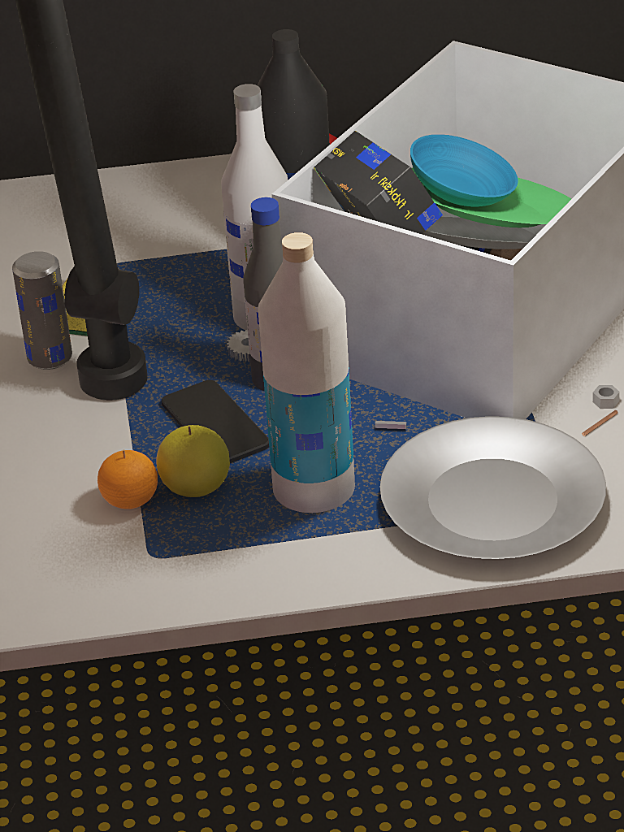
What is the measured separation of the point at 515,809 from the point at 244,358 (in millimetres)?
745

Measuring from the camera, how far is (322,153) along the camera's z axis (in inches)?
95.95

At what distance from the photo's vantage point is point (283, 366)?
2172 millimetres

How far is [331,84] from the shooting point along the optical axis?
292.1 cm

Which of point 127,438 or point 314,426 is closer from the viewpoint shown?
point 314,426

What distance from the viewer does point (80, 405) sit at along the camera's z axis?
2.455 meters

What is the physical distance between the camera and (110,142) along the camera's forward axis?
2930mm

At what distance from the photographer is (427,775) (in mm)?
2877

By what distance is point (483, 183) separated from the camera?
250.2 cm

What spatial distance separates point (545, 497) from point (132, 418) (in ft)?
1.573

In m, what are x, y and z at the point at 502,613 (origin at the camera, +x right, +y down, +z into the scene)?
(0.274, 0.284, 3.121)

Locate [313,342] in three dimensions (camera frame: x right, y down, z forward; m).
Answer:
(0.001, -0.073, 2.150)

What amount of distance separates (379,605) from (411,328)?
350 millimetres

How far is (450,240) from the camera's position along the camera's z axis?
7.917 feet

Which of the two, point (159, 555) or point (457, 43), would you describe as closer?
point (159, 555)

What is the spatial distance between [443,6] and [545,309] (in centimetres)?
68.5

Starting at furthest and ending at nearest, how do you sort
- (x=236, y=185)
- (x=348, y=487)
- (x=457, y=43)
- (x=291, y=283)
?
1. (x=457, y=43)
2. (x=236, y=185)
3. (x=348, y=487)
4. (x=291, y=283)
